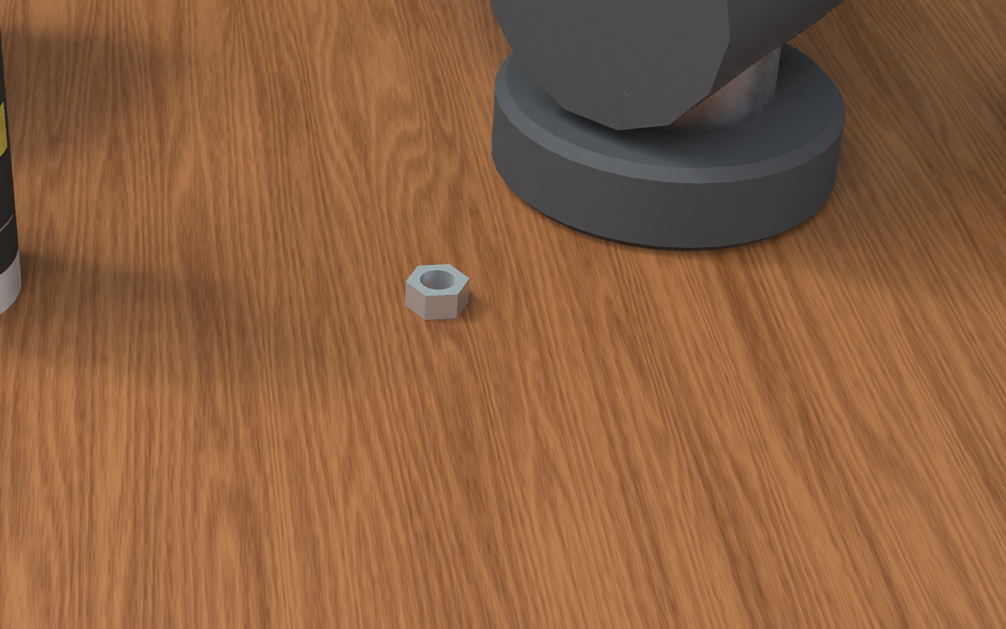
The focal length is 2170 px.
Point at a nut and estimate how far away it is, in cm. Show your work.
Location: (437, 292)
Opposite edges: (405, 292), (468, 292)
Apparent size = 468 − 405 = 63 px
Real size ≈ 2.1 cm
Depth = focal length × real size / apparent size = 2170 × 2.1 / 63 = 72.3 cm
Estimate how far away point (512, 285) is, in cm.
76.7
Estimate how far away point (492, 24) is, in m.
0.937
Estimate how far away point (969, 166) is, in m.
0.856
